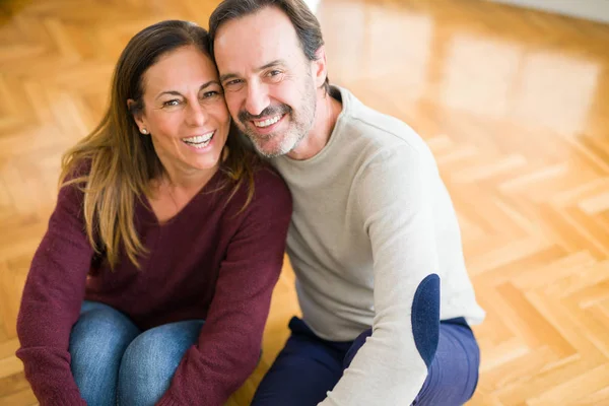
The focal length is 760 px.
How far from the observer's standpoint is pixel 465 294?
72.8 inches

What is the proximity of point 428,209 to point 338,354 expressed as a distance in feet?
1.83

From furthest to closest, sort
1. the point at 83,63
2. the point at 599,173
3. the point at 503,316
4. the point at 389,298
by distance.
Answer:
1. the point at 83,63
2. the point at 599,173
3. the point at 503,316
4. the point at 389,298

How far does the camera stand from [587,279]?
245 cm

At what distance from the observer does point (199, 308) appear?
196 centimetres

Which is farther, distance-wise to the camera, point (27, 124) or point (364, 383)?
point (27, 124)

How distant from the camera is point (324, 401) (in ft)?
5.21

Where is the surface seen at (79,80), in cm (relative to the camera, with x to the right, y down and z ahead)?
(-101, -55, 341)

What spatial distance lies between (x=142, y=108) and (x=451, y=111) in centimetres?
181

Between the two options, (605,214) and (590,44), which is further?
(590,44)

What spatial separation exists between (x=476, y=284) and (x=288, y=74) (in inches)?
44.1

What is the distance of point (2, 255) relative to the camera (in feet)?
8.32

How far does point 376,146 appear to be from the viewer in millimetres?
1635

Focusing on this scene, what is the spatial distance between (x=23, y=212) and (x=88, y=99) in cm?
76

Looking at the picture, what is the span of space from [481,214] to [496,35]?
141 centimetres

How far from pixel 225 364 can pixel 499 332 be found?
0.96 metres

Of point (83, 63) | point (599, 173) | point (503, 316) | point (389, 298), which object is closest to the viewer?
point (389, 298)

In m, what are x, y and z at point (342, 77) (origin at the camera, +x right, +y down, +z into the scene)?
(0.17, -0.57, 3.45)

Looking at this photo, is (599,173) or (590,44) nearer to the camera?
(599,173)

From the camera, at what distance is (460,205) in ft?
9.02

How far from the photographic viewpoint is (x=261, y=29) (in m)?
1.63

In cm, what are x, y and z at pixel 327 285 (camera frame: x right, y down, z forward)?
(6, 21, 189)

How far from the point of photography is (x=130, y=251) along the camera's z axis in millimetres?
1847
